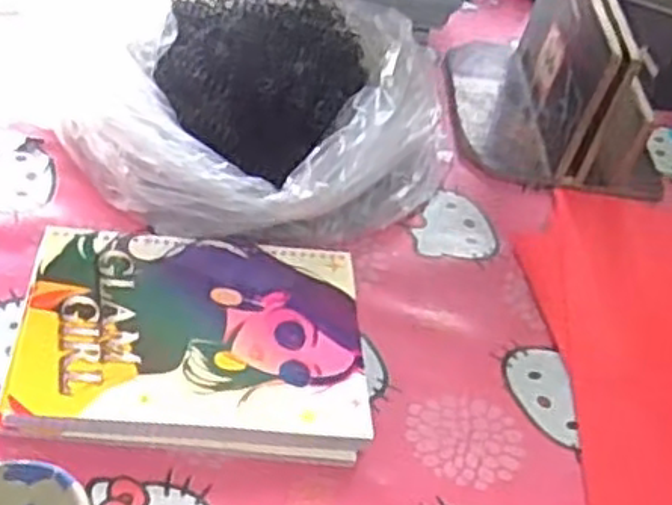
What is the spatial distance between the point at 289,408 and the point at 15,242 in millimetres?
220

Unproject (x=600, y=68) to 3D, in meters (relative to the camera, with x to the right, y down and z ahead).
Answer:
(0.188, -0.132, 0.667)

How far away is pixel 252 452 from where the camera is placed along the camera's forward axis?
1.574 ft

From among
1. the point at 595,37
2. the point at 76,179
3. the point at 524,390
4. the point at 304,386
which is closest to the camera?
the point at 304,386

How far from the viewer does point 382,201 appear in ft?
2.058

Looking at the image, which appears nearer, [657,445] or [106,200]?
[657,445]

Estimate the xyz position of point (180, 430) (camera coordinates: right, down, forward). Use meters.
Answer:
(-0.085, 0.097, 0.474)

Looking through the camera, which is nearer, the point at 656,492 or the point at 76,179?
the point at 656,492

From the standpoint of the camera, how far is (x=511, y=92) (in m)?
0.830

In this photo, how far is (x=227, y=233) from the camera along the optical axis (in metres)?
0.577

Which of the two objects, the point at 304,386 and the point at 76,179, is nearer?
the point at 304,386

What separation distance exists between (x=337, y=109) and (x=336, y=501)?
276mm

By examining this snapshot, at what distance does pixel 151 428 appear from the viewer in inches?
18.68

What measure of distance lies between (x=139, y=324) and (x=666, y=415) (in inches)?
12.64

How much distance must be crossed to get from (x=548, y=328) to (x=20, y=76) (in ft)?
1.490

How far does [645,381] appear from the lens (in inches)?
22.45

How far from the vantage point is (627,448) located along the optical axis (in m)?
0.533

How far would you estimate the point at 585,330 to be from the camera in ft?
1.952

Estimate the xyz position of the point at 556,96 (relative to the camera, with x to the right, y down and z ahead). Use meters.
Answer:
(0.175, -0.125, 0.738)

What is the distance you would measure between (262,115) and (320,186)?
72mm

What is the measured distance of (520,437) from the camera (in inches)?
20.76

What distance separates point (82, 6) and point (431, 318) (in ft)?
1.489

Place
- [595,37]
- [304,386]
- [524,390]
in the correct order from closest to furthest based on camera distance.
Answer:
[304,386] → [524,390] → [595,37]
